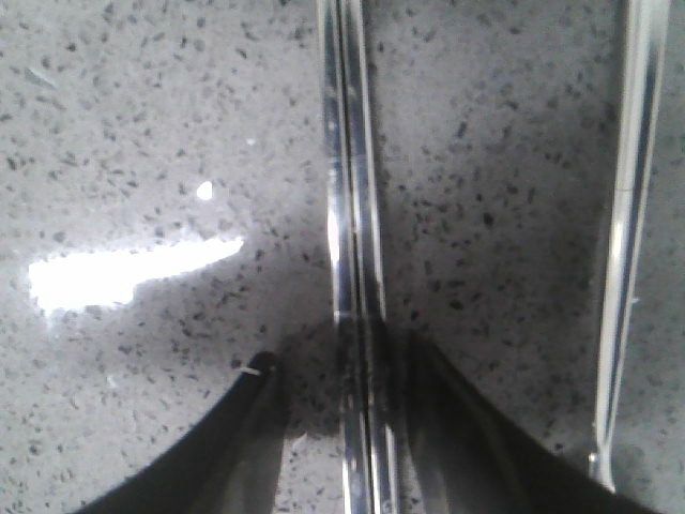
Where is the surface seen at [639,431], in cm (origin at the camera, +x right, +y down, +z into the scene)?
(7.3, 4.6, 13.0)

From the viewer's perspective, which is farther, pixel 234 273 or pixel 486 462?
pixel 234 273

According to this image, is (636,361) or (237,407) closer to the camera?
(237,407)

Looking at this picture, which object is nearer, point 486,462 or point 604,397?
point 486,462

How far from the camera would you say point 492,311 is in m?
0.123

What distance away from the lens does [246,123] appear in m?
0.113

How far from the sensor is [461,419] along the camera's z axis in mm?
83

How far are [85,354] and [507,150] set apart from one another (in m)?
0.107

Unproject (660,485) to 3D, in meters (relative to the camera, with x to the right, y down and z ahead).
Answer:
(0.081, 0.061, 0.133)

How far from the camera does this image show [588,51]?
0.111m

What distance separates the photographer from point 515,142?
115mm

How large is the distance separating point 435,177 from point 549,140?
2.6 centimetres

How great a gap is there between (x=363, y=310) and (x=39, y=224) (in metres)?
0.075

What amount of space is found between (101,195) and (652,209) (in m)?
0.122

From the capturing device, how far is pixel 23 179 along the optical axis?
0.115 metres

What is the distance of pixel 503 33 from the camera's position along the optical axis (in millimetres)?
110

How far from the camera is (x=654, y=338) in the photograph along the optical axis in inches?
4.90

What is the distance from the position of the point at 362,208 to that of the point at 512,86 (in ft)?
0.133

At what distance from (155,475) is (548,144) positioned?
0.098 metres

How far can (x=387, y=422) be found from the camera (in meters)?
0.128

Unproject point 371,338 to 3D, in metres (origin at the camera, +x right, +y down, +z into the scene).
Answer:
(0.008, 0.022, 0.123)
